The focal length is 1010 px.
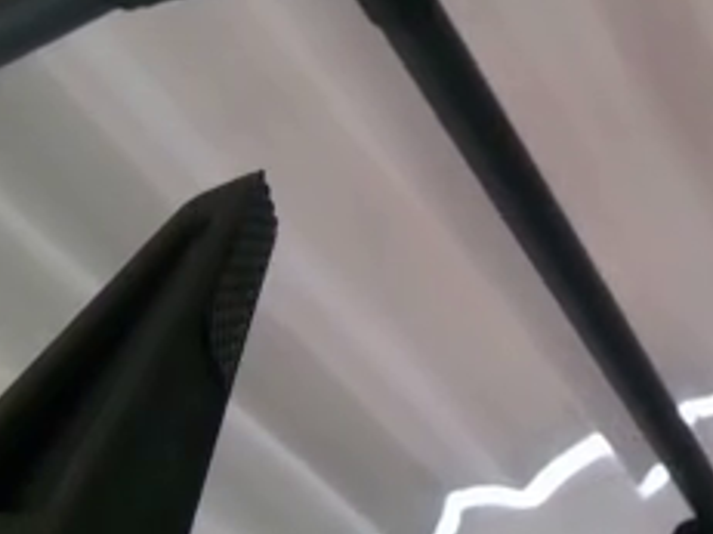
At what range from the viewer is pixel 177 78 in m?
1.026

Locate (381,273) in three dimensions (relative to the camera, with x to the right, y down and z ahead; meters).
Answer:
(0.032, 0.007, 1.184)

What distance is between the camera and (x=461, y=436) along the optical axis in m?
1.375

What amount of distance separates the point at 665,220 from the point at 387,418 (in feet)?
1.525

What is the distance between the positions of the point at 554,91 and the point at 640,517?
639 millimetres

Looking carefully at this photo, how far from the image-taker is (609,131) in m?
1.049

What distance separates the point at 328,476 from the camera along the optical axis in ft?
4.540

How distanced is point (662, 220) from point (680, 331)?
7.76 inches

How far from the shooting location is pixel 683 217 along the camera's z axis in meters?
1.124

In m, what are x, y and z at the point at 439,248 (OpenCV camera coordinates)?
(0.097, -0.021, 1.157)

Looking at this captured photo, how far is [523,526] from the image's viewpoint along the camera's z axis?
144.1cm

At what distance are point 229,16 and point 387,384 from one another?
53.1 cm

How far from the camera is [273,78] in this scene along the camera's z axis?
1.021 meters

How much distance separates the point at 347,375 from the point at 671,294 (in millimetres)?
421

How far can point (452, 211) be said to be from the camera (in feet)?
3.688

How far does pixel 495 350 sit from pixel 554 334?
7.9cm

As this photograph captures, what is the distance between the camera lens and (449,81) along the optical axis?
12.87 inches

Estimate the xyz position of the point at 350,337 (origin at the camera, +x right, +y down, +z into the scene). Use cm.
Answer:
(-0.3, 8.6, 125.5)
